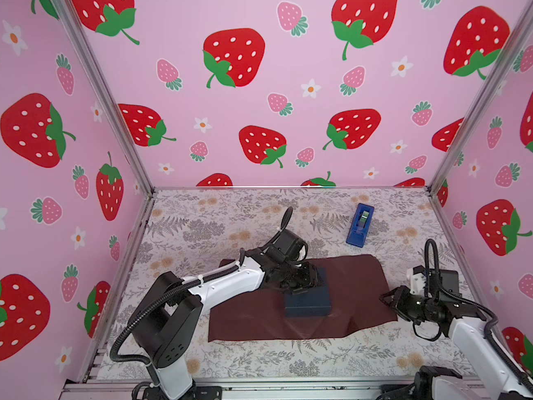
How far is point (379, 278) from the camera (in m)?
0.939
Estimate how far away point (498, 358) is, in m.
0.492
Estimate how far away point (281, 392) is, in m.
0.781
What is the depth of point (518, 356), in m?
0.847
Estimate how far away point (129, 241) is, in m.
1.127
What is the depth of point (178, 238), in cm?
108.1
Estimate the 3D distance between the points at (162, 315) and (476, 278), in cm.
103.3
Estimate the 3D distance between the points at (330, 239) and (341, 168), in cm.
31.0
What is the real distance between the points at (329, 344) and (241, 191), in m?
0.675
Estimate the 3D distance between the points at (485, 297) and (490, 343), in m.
0.569
